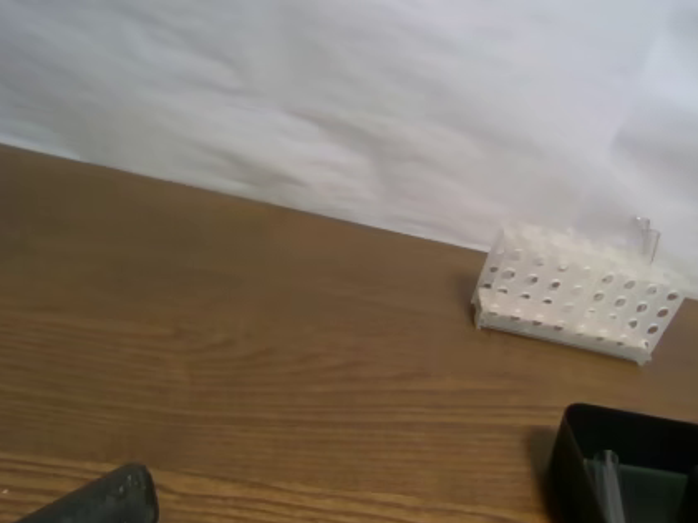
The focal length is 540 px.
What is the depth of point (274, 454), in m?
0.32
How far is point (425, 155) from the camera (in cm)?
60.4
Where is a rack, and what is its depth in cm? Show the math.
Position in the image: (577, 291)
Opposite edges: (488, 257), (682, 301)
Size in the image = √((682 − 488)² + (301 − 257)²) = 199 px
Actual size ≈ 19.1 cm
Distance = focal length × actual size ÷ size in the image = 540 × 19.1 ÷ 199 = 51.8 cm
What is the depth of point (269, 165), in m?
0.60
